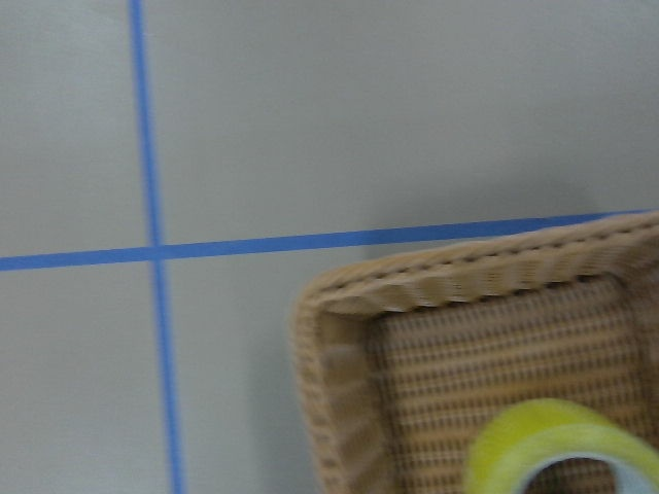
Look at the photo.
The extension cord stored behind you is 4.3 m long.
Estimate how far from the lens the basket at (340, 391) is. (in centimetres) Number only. 29.3
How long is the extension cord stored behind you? The extension cord is 4.3 m long.
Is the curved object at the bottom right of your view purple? No, the curved object there is yellow-green.
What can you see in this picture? I see a tan woven basket holding a yellow-green curved object, next to crossing blue lines on a pale surface.
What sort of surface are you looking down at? It is a flat, pale grey or off-white surface marked with blue lines.
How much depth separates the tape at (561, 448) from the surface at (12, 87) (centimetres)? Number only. 13.3
